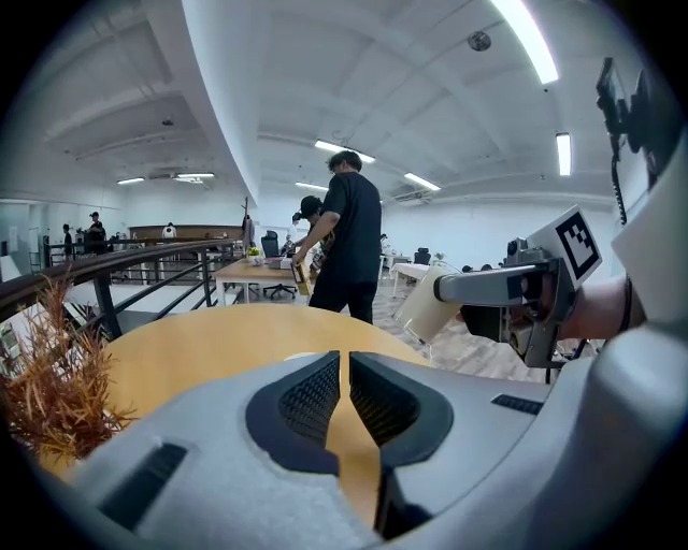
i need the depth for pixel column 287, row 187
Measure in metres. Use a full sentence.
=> In camera coordinates, pixel column 287, row 187 has a depth of 5.65 meters.
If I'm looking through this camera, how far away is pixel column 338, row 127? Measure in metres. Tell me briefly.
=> The scene depth at pixel column 338, row 127 is 2.75 meters.
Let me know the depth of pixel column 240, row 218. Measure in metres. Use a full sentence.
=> Pixel column 240, row 218 appears at a camera distance of 5.19 meters.
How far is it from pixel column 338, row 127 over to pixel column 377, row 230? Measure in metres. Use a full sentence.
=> The vector from pixel column 338, row 127 to pixel column 377, row 230 has a length of 3.29 meters.
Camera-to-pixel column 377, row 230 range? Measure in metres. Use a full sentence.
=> Measured from the camera, pixel column 377, row 230 is 1.08 meters away.
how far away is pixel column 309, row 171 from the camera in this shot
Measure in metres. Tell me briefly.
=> Pixel column 309, row 171 sits 4.79 meters from the camera.
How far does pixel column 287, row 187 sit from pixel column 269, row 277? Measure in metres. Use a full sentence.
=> The distance from pixel column 269, row 277 to pixel column 287, row 187 is 5.78 meters.
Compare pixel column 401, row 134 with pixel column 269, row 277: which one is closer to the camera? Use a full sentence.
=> Of the two, pixel column 401, row 134 and pixel column 269, row 277, the one nearest the camera is pixel column 269, row 277.
